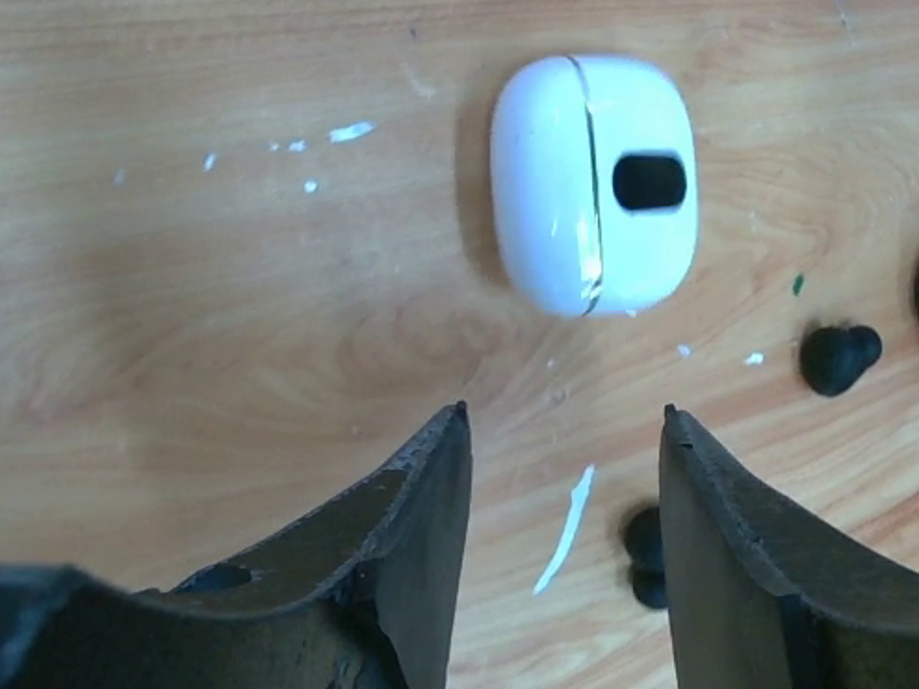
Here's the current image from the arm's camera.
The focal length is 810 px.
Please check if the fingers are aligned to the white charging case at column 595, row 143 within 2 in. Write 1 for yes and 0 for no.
1
